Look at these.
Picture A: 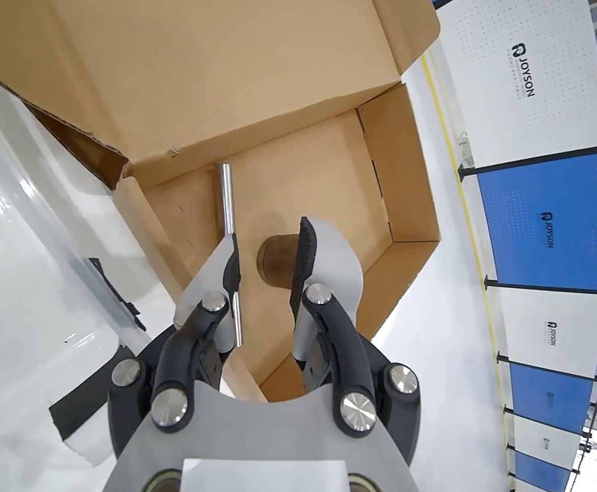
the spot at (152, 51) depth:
4.7 inches.
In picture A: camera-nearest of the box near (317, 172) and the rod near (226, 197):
The rod.
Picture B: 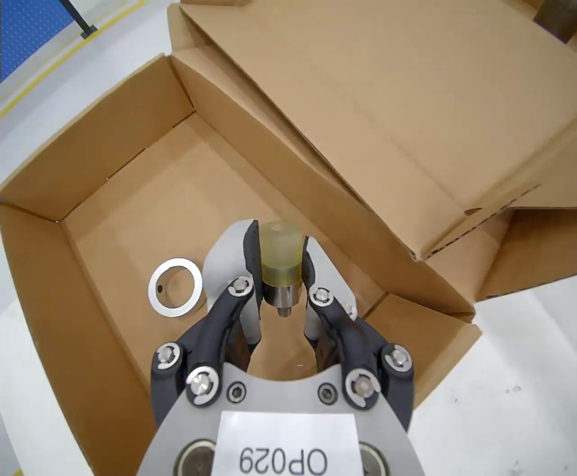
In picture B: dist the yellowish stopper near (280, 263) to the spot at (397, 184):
3.3 inches.
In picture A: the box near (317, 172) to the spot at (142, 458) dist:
10.8 inches.
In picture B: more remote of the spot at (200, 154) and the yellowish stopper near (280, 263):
The spot at (200, 154).
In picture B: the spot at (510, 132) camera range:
5.5 inches.
